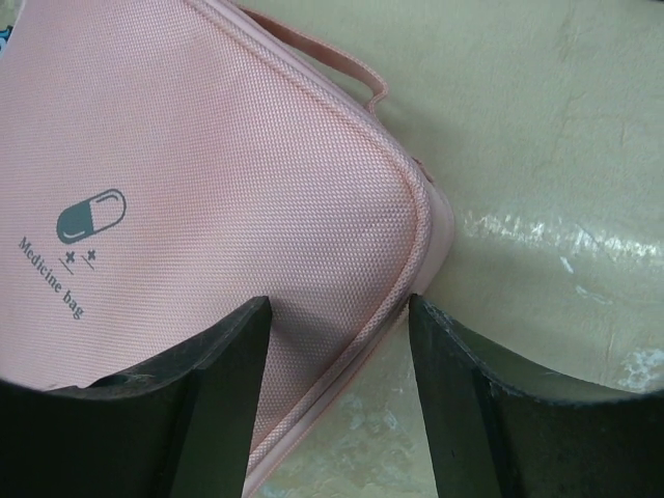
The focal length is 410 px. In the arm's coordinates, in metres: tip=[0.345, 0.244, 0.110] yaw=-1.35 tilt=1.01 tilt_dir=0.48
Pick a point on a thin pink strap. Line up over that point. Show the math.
Thin pink strap: at (316, 49)
Spot straight below the gripper: (336, 304)
Gap right in the image ≈ -0.040 m
Gap up in the image ≈ 0.144 m
Image right, in the arm's axes = (cos(yaw), sin(yaw)) = (cos(-1.35), sin(-1.35)) = (0.219, -0.976)
Image up, in the arm's axes = (-sin(yaw), cos(yaw)) = (0.976, 0.219)
Move = gap right × image right + gap up × image up = -0.040 × (0.219, -0.976) + 0.144 × (0.976, 0.219) = (0.132, 0.071) m
Target = tip + move = (0.345, 0.244) + (0.132, 0.071) = (0.477, 0.315) m
Length of the move = √(0.132² + 0.071²) = 0.150 m
Already lined up (within 0.02 m)? 0.150 ≥ 0.02, so no
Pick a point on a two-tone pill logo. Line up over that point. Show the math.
Two-tone pill logo: at (98, 213)
Spot straight below the gripper: (336, 304)
Gap right in the image ≈ -0.109 m
Gap up in the image ≈ 0.039 m
Image right, in the arm's axes = (cos(yaw), sin(yaw)) = (cos(-1.35), sin(-1.35)) = (0.219, -0.976)
Image up, in the arm's axes = (-sin(yaw), cos(yaw)) = (0.976, 0.219)
Move = gap right × image right + gap up × image up = -0.109 × (0.219, -0.976) + 0.039 × (0.976, 0.219) = (0.014, 0.115) m
Target = tip + move = (0.345, 0.244) + (0.014, 0.115) = (0.359, 0.359) m
Length of the move = √(0.014² + 0.115²) = 0.116 m
Already lined up (within 0.02 m)? 0.116 ≥ 0.02, so no
